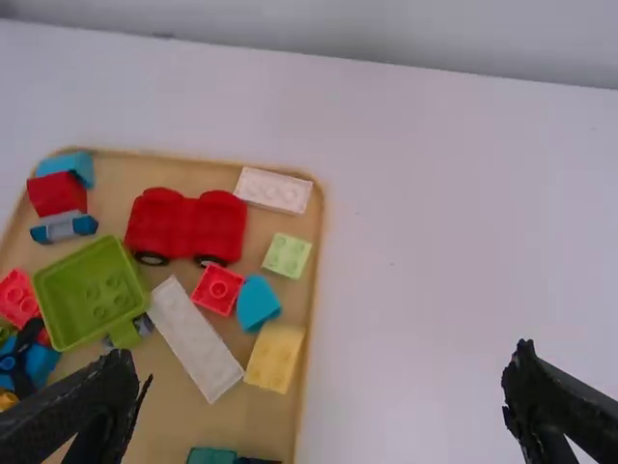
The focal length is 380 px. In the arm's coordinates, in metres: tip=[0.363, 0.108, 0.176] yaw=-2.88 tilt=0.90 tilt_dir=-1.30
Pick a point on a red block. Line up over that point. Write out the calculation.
Red block: pixel (215, 294)
Spot straight below the gripper: (322, 401)
Offset right in the picture ≈ -0.081 m
Offset up in the picture ≈ 0.074 m
Picture right, in the arm's axes = (cos(yaw), sin(yaw)) = (cos(-2.88), sin(-2.88)) = (-0.966, -0.259)
Picture up, in the arm's axes = (-sin(yaw), cos(yaw)) = (0.259, -0.966)
Move = offset right × picture right + offset up × picture up = -0.081 × (-0.966, -0.259) + 0.074 × (0.259, -0.966) = (0.097, -0.051) m
Target = tip + move = (0.363, 0.108) + (0.097, -0.051) = (0.460, 0.057) m
Distance to move = √(0.097² + (-0.051)²) = 0.110 m
Already lined up (within 0.02 m)? 0.110 ≥ 0.02, so no
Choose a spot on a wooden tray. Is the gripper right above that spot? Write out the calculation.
Wooden tray: pixel (252, 420)
Spot straight below the gripper: (322, 401)
Offset right in the picture ≈ -0.051 m
Offset up in the picture ≈ -0.013 m
Picture right, in the arm's axes = (cos(yaw), sin(yaw)) = (cos(-2.88), sin(-2.88)) = (-0.966, -0.259)
Picture up, in the arm's axes = (-sin(yaw), cos(yaw)) = (0.259, -0.966)
Move = offset right × picture right + offset up × picture up = -0.051 × (-0.966, -0.259) + (-0.013) × (0.259, -0.966) = (0.046, 0.026) m
Target = tip + move = (0.363, 0.108) + (0.046, 0.026) = (0.409, 0.134) m
Distance to move = √(0.046² + 0.026²) = 0.053 m
Lined up (within 0.02 m)? 0.053 ≥ 0.02, so no
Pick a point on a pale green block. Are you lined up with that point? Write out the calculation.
Pale green block: pixel (288, 251)
Spot straight below the gripper: (322, 401)
Offset right in the picture ≈ -0.026 m
Offset up in the picture ≈ 0.111 m
Picture right, in the arm's axes = (cos(yaw), sin(yaw)) = (cos(-2.88), sin(-2.88)) = (-0.966, -0.259)
Picture up, in the arm's axes = (-sin(yaw), cos(yaw)) = (0.259, -0.966)
Move = offset right × picture right + offset up × picture up = -0.026 × (-0.966, -0.259) + 0.111 × (0.259, -0.966) = (0.054, -0.100) m
Target = tip + move = (0.363, 0.108) + (0.054, -0.100) = (0.417, 0.008) m
Distance to move = √(0.054² + (-0.100)²) = 0.114 m
Lined up (within 0.02 m)? 0.114 ≥ 0.02, so no
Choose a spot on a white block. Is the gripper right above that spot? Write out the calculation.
White block: pixel (198, 347)
Spot straight below the gripper: (322, 401)
Offset right in the picture ≈ -0.091 m
Offset up in the picture ≈ 0.036 m
Picture right, in the arm's axes = (cos(yaw), sin(yaw)) = (cos(-2.88), sin(-2.88)) = (-0.966, -0.259)
Picture up, in the arm's axes = (-sin(yaw), cos(yaw)) = (0.259, -0.966)
Move = offset right × picture right + offset up × picture up = -0.091 × (-0.966, -0.259) + 0.036 × (0.259, -0.966) = (0.097, -0.011) m
Target = tip + move = (0.363, 0.108) + (0.097, -0.011) = (0.460, 0.097) m
Distance to move = √(0.097² + (-0.011)²) = 0.098 m
Lined up (within 0.02 m)? 0.098 ≥ 0.02, so no
